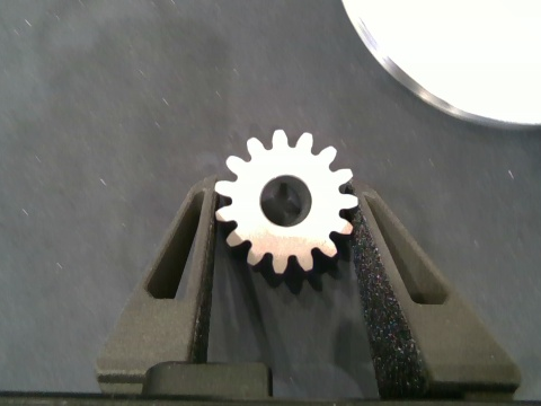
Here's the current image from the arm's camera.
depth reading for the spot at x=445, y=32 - 5.3 in.
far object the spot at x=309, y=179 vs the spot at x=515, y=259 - The spot at x=515, y=259.
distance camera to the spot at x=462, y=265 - 5.5 in.
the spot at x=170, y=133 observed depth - 5.1 in.
